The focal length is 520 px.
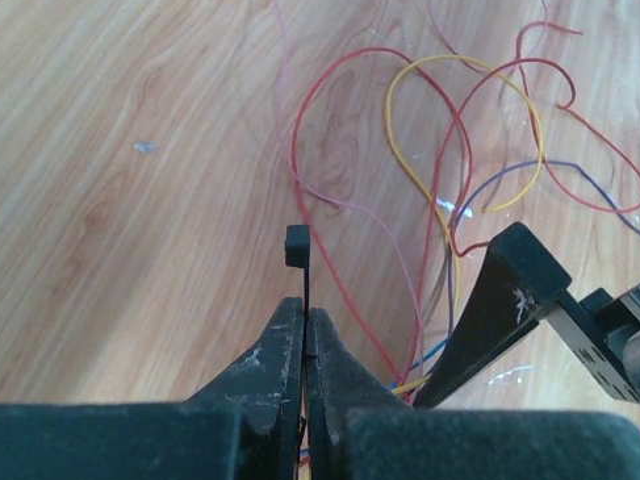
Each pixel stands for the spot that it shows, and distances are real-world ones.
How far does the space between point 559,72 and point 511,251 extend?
279 mm

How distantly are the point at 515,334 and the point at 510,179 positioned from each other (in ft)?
0.553

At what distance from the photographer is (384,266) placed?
0.801ft

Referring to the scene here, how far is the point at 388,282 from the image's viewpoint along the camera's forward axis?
0.243 meters

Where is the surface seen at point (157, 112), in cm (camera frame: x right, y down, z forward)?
(-6.7, -5.2, 20.8)

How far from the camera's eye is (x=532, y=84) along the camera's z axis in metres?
0.342

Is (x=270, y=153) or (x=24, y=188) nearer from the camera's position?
(x=24, y=188)

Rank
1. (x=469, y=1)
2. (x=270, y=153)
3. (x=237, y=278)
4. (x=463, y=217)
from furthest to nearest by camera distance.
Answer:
(x=469, y=1)
(x=463, y=217)
(x=270, y=153)
(x=237, y=278)

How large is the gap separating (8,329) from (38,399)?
0.98 inches

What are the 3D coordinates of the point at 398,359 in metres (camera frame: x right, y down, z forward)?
(0.036, 0.055, 0.234)

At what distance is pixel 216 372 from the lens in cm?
19.3

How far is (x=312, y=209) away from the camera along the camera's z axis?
233 mm

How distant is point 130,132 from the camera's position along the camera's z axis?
0.659 ft

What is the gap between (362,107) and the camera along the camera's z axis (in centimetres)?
26.3

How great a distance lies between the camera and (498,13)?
345 millimetres

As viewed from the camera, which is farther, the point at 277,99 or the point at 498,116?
the point at 498,116

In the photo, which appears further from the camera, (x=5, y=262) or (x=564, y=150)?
(x=564, y=150)

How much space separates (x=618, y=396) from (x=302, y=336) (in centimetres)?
14.1

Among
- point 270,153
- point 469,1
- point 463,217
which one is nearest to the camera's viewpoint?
point 270,153

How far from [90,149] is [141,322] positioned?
0.068 meters

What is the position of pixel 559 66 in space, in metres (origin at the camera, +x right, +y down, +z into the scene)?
(0.167, -0.121, 0.363)

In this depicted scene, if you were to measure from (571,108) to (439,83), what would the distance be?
0.120 metres

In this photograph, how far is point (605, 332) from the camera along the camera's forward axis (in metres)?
0.166
